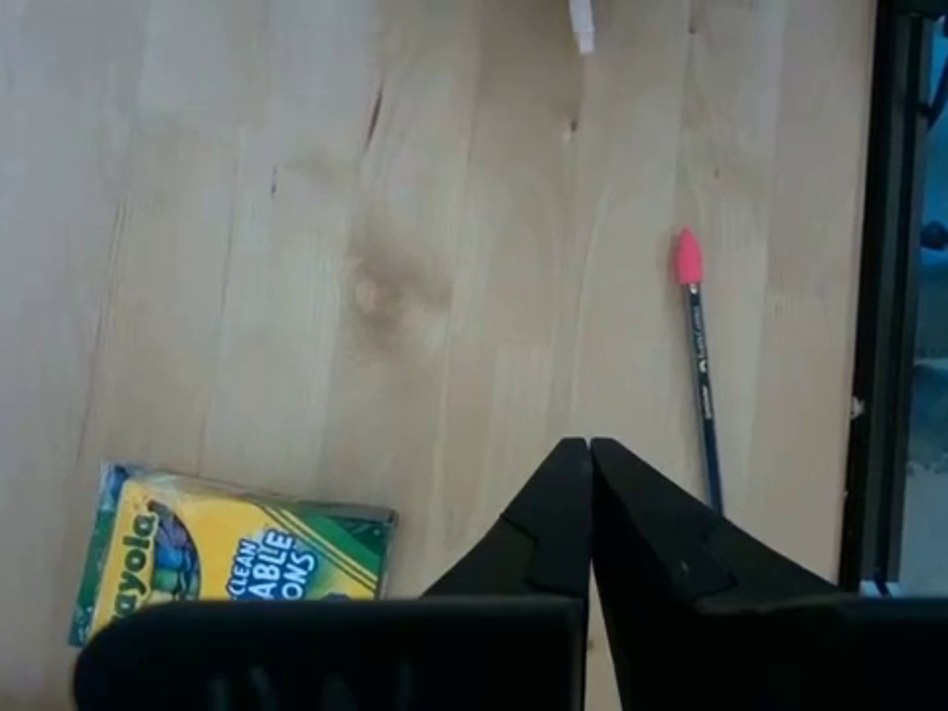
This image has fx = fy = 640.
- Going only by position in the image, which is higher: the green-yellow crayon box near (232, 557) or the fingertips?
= the fingertips
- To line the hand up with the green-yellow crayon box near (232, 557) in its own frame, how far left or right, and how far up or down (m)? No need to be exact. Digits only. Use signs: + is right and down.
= -0.11, +0.09
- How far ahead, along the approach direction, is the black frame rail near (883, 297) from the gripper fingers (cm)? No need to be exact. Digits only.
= 20
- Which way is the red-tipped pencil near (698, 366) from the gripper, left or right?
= right
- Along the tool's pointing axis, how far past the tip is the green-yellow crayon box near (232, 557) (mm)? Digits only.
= 93
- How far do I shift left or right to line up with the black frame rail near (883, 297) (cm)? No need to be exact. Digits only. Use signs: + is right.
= +16
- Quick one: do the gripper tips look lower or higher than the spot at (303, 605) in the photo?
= higher
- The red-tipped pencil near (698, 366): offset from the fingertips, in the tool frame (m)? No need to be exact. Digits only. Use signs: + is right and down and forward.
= +0.07, +0.04, +0.17
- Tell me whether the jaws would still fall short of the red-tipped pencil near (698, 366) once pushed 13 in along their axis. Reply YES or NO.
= NO
